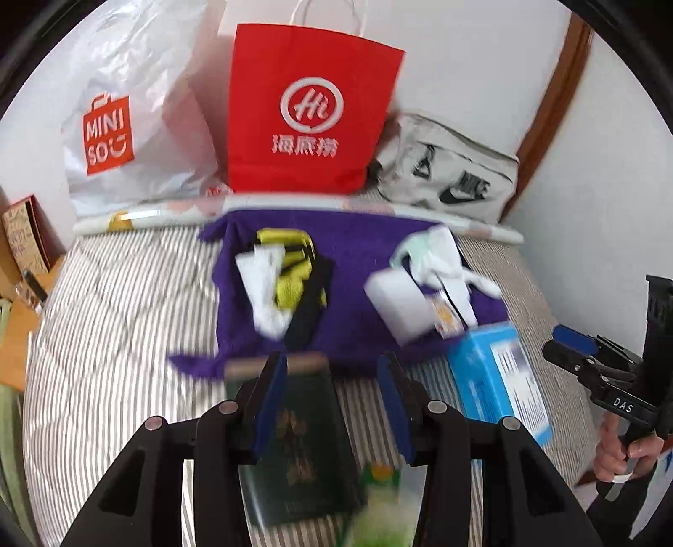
<question>When you look at this picture and think about how far things are from the camera, which would you say is nearer, the white folded cloth at (263, 286) or the purple cloth at (358, 248)? Tell me briefly.</question>
<answer>The white folded cloth is the nearer one.</answer>
<question>How far back from the lens is the striped mattress at (125, 315)? Tell me briefly.</question>
<answer>Approximately 22.2 centimetres.</answer>
<question>camera distance: the spot at pixel (312, 341) less than the spot at pixel (274, 507)?</question>
<answer>No</answer>
<question>I want to know how far the dark green booklet at (299, 445) is from the camera. Tell me briefly.</question>
<answer>Close to 14.4 centimetres.</answer>
<question>How far is the white sponge block at (399, 303) from where the picture was taken? Tell me briefly.</question>
<answer>Roughly 27.0 centimetres.</answer>
<question>Is the camera closer to the spot at pixel (257, 177) than to the spot at pixel (274, 83)?</question>
<answer>No</answer>
<question>distance from camera to the spot at pixel (403, 275)? Tell me briefly.</question>
<answer>29.5 centimetres or so.</answer>
<question>Judge whether the spot at pixel (503, 201) lies more than 20 centimetres away from the camera.</question>
<answer>Yes</answer>
